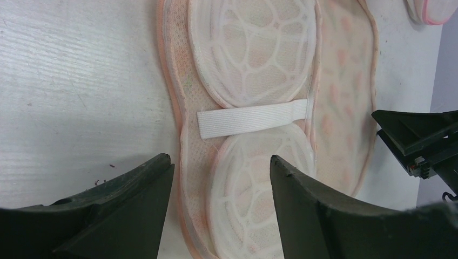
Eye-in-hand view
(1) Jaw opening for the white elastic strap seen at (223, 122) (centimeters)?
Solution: The white elastic strap seen at (223, 122): about 2.2cm.
